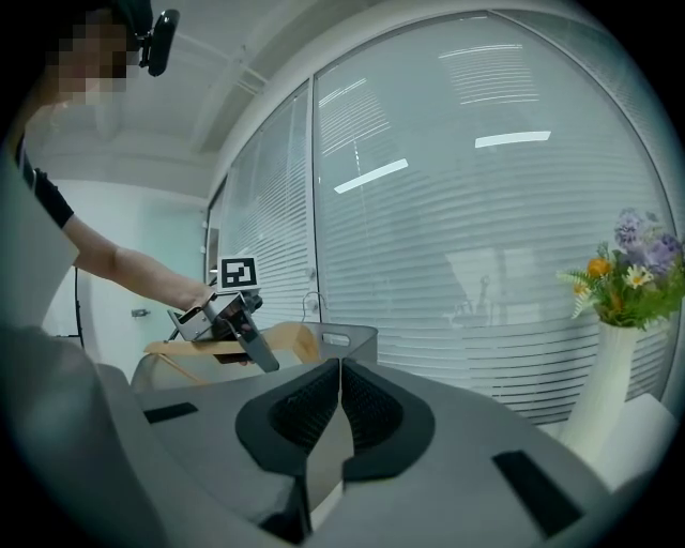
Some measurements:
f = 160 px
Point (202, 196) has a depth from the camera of 166.9 cm.
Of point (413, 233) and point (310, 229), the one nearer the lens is point (413, 233).
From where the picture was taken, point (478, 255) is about 25.4 cm away.
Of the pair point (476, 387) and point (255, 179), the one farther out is point (255, 179).
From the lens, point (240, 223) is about 93.7 cm away.
